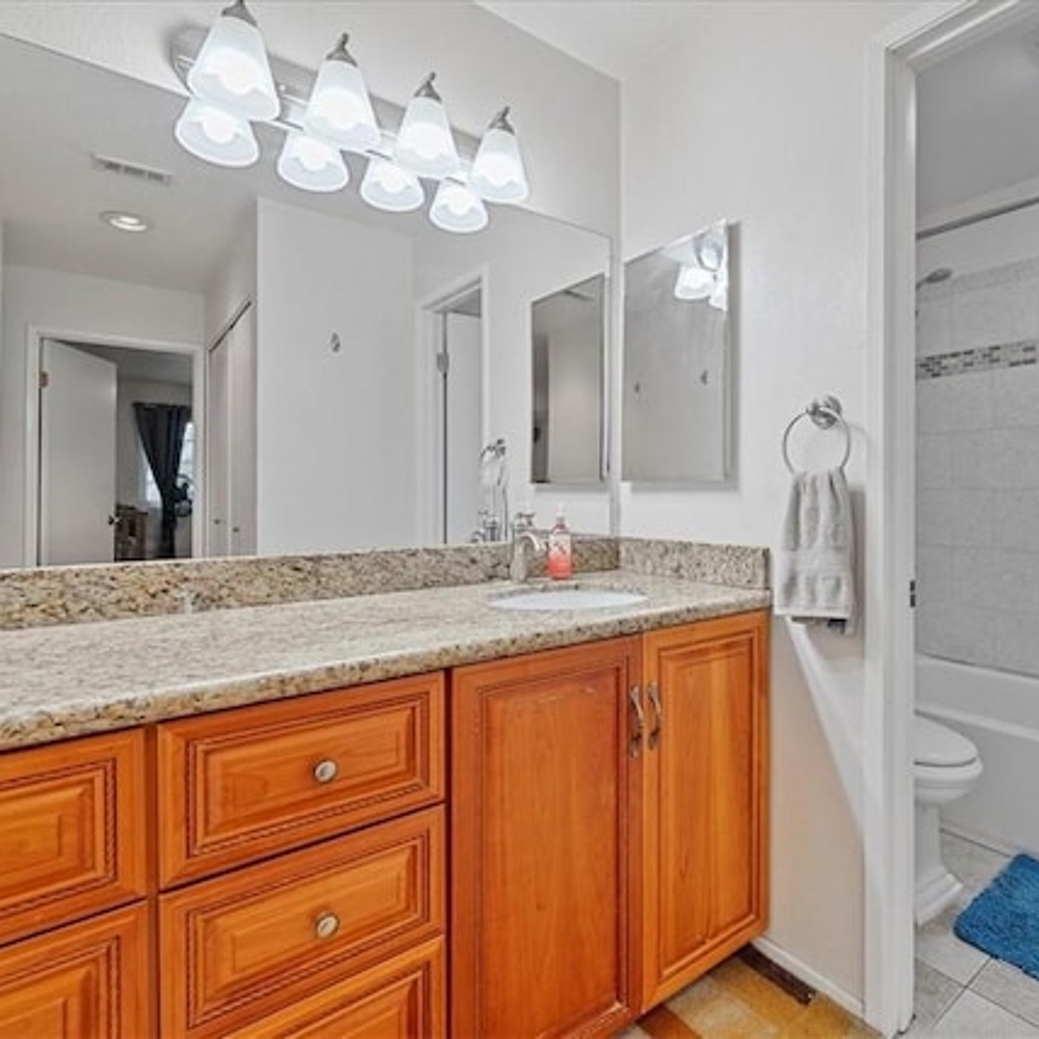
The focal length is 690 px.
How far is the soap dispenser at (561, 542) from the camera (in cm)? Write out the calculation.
Edges: (561, 511), (561, 581)
True size ≈ 19.3 cm
Size in pixels = 581 − 511 = 70 px
Distance = focal length × true size ÷ size in pixels = 690 × 19.3 ÷ 70 = 190.2 cm
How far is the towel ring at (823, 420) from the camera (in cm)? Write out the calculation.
Edges: (834, 395), (834, 469)
True size ≈ 15.9 cm
Size in pixels = 469 − 395 = 74 px
Distance = focal length × true size ÷ size in pixels = 690 × 15.9 ÷ 74 = 148.3 cm
